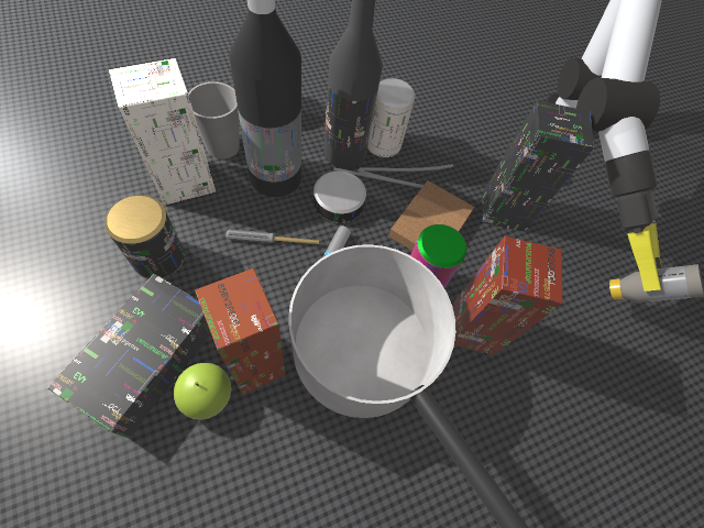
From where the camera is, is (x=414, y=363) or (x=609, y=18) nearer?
(x=414, y=363)

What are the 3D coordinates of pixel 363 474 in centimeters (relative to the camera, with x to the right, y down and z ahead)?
(1.4, 26.2, 54.8)

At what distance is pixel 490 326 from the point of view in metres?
0.557

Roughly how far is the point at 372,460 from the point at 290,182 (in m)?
0.430

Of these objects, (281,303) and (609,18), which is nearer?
(281,303)

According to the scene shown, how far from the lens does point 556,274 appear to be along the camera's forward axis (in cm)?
48.6

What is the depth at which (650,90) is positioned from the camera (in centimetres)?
58.4

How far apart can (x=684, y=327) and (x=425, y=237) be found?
46.2cm

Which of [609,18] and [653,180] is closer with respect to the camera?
[653,180]

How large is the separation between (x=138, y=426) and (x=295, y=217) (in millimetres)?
368

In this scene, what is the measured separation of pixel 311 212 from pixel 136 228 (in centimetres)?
26.8

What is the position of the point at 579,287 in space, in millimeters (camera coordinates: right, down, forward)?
(364, 38, 707)

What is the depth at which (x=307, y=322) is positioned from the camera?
2.066 feet

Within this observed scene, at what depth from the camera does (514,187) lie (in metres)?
0.659

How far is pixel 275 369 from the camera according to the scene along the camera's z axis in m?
0.547

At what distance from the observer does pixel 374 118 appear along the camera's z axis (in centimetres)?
72.9

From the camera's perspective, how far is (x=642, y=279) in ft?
1.987
